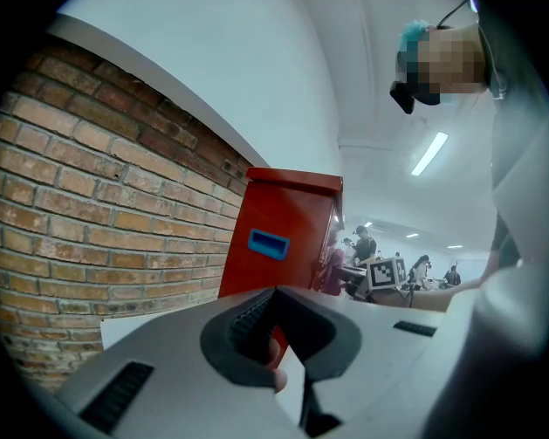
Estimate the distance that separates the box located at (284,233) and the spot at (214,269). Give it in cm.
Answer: I'd say 50.3 cm.
